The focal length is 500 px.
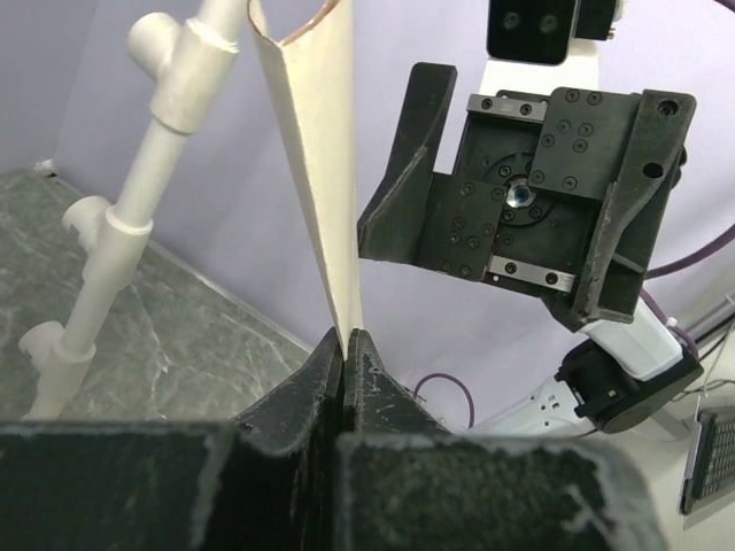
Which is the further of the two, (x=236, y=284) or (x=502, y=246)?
(x=236, y=284)

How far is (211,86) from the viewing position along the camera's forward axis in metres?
0.305

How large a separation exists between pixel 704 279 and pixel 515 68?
28.22 inches

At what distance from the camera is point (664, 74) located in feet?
2.177

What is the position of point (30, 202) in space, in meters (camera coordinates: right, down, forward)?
(-0.517, -0.112, 0.757)

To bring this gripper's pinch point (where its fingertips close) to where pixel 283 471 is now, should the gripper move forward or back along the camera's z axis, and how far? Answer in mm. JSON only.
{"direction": "back", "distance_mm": 106}

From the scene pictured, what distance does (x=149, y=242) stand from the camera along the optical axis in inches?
33.27

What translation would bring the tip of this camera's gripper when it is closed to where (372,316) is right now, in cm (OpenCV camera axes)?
(1.4, 5.4, 73.6)

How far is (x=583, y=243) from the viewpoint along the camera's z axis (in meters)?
0.238

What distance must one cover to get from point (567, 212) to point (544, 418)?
370 mm

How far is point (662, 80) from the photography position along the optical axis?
667 mm

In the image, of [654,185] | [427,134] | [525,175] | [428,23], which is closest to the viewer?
[654,185]

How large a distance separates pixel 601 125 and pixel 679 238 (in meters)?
0.655

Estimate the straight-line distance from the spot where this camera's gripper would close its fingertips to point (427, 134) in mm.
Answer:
120

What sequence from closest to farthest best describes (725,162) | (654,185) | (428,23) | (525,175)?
(654,185)
(525,175)
(428,23)
(725,162)

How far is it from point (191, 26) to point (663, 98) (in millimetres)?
252

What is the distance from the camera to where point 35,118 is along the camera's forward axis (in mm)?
764

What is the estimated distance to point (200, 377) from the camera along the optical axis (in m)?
0.706

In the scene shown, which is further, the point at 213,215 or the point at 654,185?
the point at 213,215

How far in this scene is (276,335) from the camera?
85.6 cm

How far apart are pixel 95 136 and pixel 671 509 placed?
150.8cm

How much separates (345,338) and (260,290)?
2.635 feet

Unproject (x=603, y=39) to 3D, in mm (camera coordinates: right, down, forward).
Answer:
(115, -115, 239)

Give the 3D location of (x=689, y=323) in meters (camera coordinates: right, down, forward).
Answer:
(0.504, 0.075, 0.765)

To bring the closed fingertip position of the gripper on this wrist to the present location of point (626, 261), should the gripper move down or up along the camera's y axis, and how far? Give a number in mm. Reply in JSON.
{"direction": "up", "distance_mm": 25}

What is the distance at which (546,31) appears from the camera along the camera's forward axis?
0.798 feet
